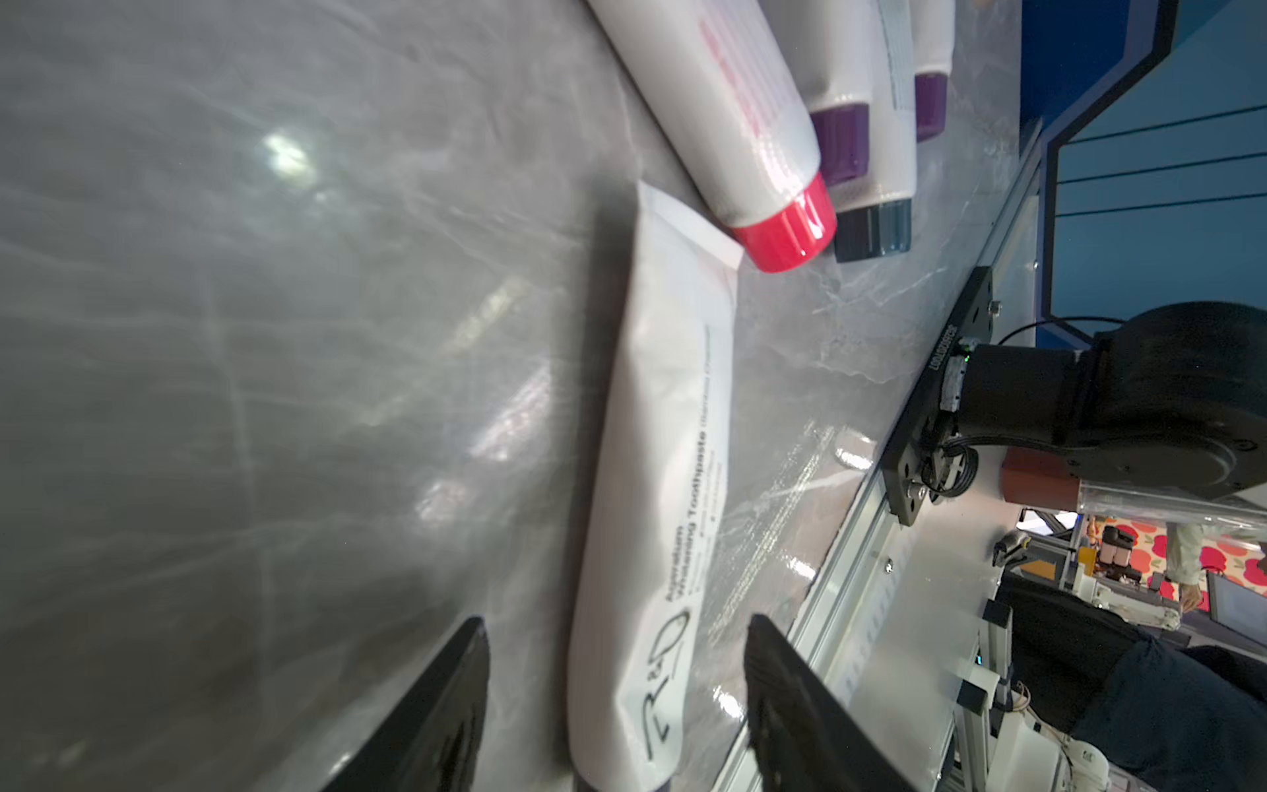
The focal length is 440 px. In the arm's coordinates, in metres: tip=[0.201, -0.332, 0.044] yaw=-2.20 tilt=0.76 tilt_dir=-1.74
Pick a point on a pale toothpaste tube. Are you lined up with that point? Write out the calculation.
Pale toothpaste tube: pixel (666, 430)
Going straight down, the gripper lands at: (546, 576)
Error right in the picture ≈ 0.022 m
Error up in the picture ≈ 0.038 m
Picture right, in the arm's axes = (cos(yaw), sin(yaw)) = (cos(-2.20), sin(-2.20)) = (-0.589, -0.808)
Picture up, in the arm's axes = (-sin(yaw), cos(yaw)) = (0.808, -0.589)
Move = error right · picture right + error up · picture up = 0.022 · (-0.589, -0.808) + 0.038 · (0.808, -0.589) = (0.018, -0.040) m
Target = tip + move = (0.201, -0.332) + (0.018, -0.040) = (0.219, -0.372) m
Distance to move = √(0.018² + (-0.040)²) = 0.044 m
Lined up (within 0.02 m)? 0.044 ≥ 0.02, so no
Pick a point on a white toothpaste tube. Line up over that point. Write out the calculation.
White toothpaste tube: pixel (697, 51)
Going straight down, the gripper lands at: (546, 576)
Error right in the picture ≈ 0.028 m
Error up in the picture ≈ 0.118 m
Picture right, in the arm's axes = (cos(yaw), sin(yaw)) = (cos(-2.20), sin(-2.20)) = (-0.589, -0.808)
Picture up, in the arm's axes = (-sin(yaw), cos(yaw)) = (0.808, -0.589)
Move = error right · picture right + error up · picture up = 0.028 · (-0.589, -0.808) + 0.118 · (0.808, -0.589) = (0.079, -0.092) m
Target = tip + move = (0.201, -0.332) + (0.079, -0.092) = (0.280, -0.424) m
Distance to move = √(0.079² + (-0.092)²) = 0.121 m
Lined up before the move (within 0.02 m)? 0.121 ≥ 0.02, so no
